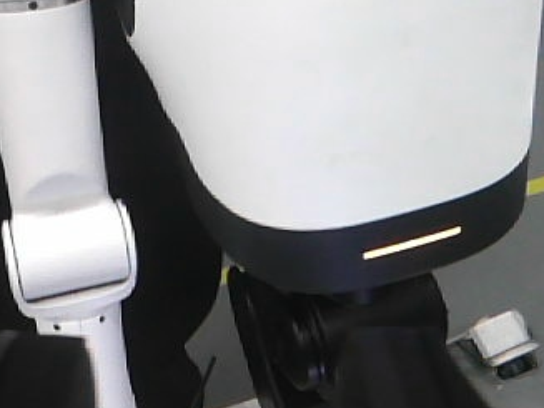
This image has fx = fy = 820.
<question>I'd like the distance from the camera to point 12,362. (in cm) No need to be exact. Spell it out.</question>
<answer>ten centimetres</answer>
<question>Given point 67,310 and point 396,388, return the one closer to the camera.</question>
<answer>point 396,388</answer>
<question>What's the camera's distance to point 92,84 in cm? No need to be exact. Spell it out.</question>
<answer>sixty centimetres</answer>
<question>Is point 338,7 less than 20 centimetres from the camera?</question>
<answer>no</answer>
<question>Give me the depth of point 368,27. (in cm) No need to be exact. Spell it out.</question>
<answer>fifty-two centimetres</answer>
<question>What distance separates point 410,94 from the camera in cm? No need to be exact. Spell it out.</question>
<answer>fifty-five centimetres</answer>
